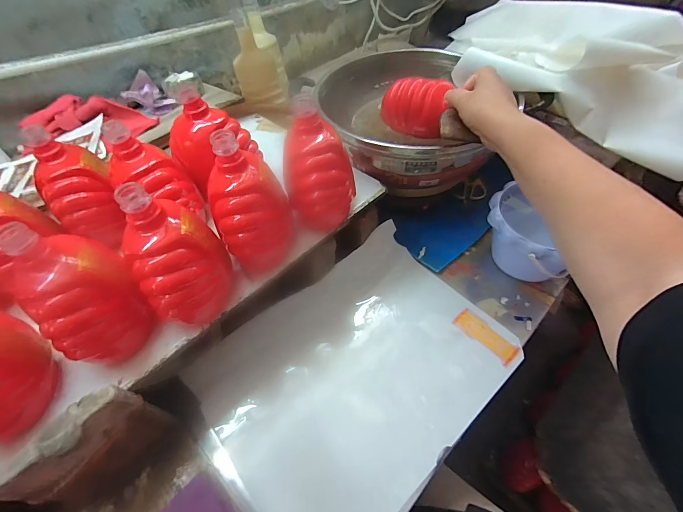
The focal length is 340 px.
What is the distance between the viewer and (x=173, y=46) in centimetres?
76.4

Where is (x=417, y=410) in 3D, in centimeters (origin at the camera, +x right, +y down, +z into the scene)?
(10.0, 20.4, 44.4)

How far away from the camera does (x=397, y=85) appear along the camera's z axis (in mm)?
504

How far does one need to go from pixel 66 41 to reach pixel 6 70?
0.122 metres

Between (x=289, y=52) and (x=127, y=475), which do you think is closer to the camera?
(x=127, y=475)

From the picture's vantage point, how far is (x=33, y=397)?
1.110 feet

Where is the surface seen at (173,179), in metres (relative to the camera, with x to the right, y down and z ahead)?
(-0.214, -0.097, 0.427)

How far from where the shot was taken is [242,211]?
0.370 m

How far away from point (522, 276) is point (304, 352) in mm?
367

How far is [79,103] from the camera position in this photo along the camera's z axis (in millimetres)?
651

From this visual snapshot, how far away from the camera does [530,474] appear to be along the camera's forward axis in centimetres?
71.1

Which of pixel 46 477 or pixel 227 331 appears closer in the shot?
pixel 46 477

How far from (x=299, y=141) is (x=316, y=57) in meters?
0.810

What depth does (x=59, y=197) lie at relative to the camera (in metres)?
0.413

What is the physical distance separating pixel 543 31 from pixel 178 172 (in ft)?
2.386

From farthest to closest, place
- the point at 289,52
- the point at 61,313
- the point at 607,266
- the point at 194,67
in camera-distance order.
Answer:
the point at 289,52 → the point at 194,67 → the point at 61,313 → the point at 607,266

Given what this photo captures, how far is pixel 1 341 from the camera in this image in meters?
0.318

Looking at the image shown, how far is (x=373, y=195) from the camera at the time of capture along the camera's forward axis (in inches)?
19.60

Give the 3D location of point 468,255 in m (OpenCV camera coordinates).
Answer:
(0.221, -0.001, 0.585)

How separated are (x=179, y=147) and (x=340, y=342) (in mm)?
364

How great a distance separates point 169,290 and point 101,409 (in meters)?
0.127

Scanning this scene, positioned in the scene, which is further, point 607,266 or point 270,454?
point 270,454

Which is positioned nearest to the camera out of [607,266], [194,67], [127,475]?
[607,266]
